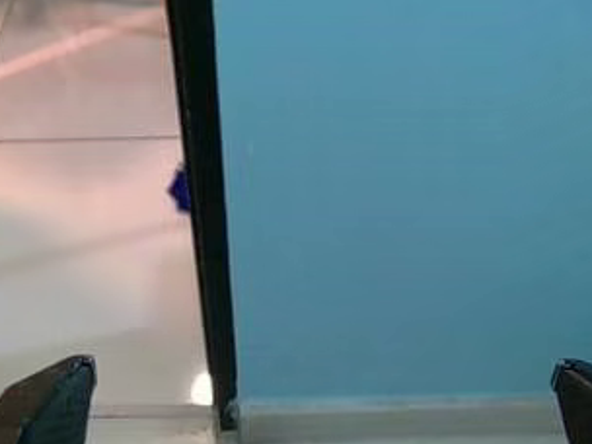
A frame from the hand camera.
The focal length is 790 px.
Question: In this picture, how far from the camera is the spot at pixel (191, 39), in cm?
Answer: Roughly 54.1 cm.

Question: need distance the spot at pixel (191, 39) to the spot at pixel (450, 298)
Measure in cm.
Answer: Roughly 35.0 cm.

Question: How much more distant from the viewpoint is the spot at pixel (450, 298) than the spot at pixel (579, 98), in cm?
Answer: Roughly 16.6 cm.

Question: Can you measure the spot at pixel (291, 392) to the spot at pixel (404, 82), in cm?
Answer: Roughly 40.9 cm.

